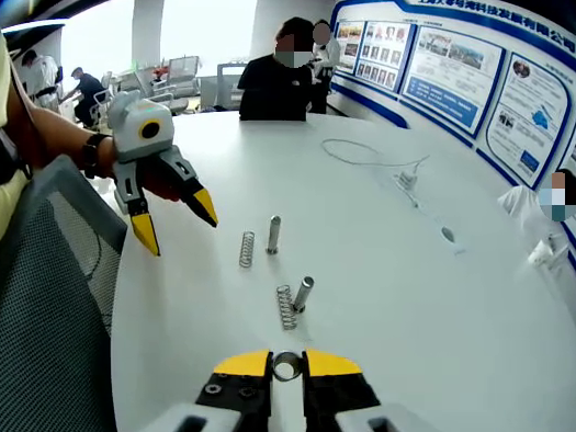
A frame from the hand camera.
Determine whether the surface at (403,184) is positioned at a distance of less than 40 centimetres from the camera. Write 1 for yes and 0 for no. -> 0
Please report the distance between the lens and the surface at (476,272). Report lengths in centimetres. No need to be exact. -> 34
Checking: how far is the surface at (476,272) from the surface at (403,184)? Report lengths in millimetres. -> 267
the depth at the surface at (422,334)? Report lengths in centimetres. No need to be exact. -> 23
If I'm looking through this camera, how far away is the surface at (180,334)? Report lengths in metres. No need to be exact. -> 0.20
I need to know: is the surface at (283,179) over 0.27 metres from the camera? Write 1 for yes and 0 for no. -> 1
